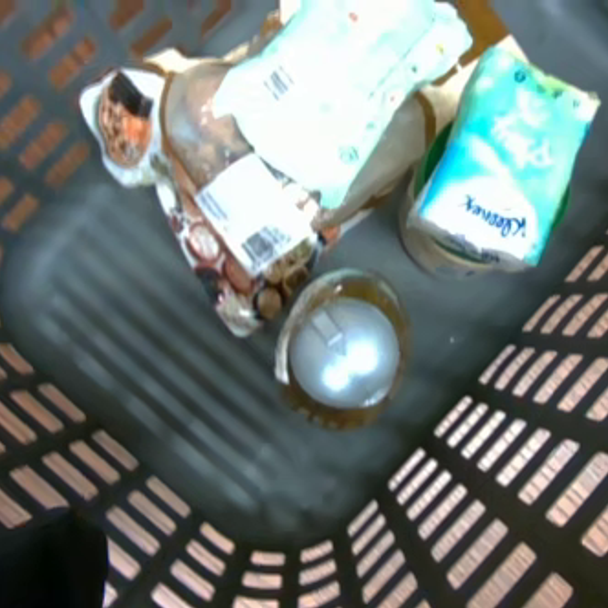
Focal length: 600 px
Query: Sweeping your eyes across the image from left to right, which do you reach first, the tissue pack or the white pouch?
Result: the white pouch
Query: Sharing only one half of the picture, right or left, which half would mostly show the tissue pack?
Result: right
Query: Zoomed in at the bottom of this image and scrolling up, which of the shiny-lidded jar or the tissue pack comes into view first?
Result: the shiny-lidded jar
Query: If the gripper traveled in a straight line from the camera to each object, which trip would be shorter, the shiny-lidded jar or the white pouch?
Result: the shiny-lidded jar
